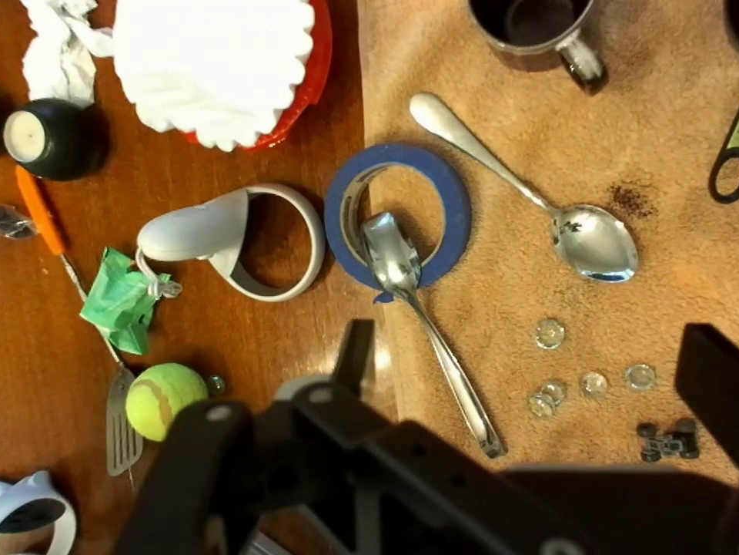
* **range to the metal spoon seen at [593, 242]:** 0.37 m
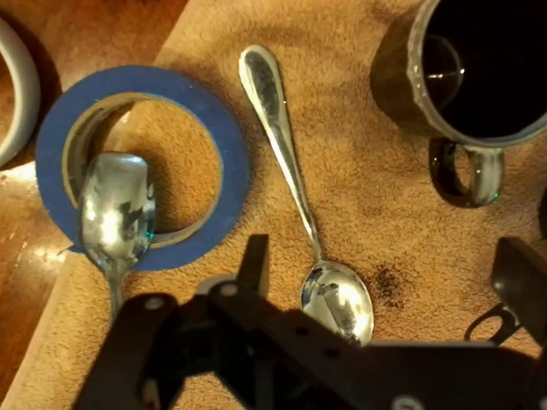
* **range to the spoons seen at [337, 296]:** 0.26 m
